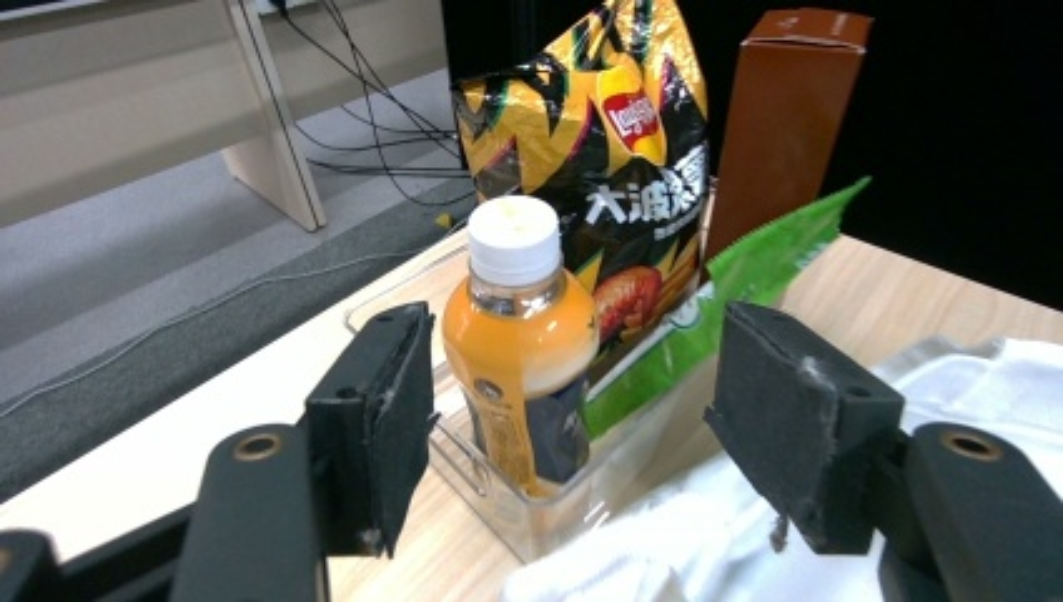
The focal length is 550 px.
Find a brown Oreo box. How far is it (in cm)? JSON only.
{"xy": [806, 43], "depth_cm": 23.5}
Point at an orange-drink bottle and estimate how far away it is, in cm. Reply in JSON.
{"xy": [517, 314], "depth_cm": 18.4}
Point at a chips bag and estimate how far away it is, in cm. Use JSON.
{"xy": [580, 121], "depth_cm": 24.8}
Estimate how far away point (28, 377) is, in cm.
125.1
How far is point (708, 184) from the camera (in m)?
0.311
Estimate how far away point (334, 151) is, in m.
1.986
